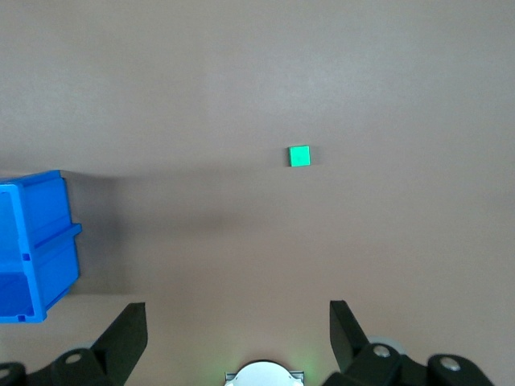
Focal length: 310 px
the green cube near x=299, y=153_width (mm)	37
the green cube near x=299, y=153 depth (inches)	22.9
